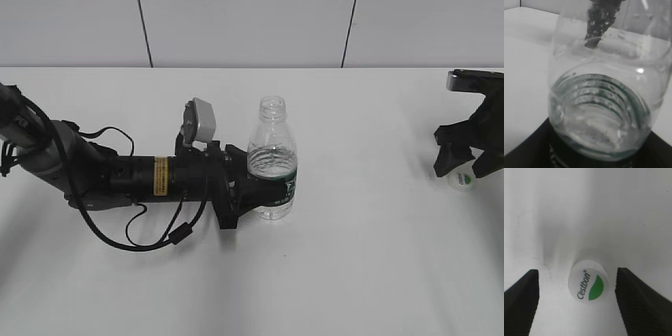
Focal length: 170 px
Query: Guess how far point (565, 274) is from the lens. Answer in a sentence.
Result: It's roughly 135 mm from the lens.
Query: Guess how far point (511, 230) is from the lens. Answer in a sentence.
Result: It's roughly 129 mm from the lens.
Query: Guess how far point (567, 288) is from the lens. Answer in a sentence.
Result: It's roughly 139 mm from the lens.
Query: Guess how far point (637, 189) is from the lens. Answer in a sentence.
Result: It's roughly 113 mm from the lens.
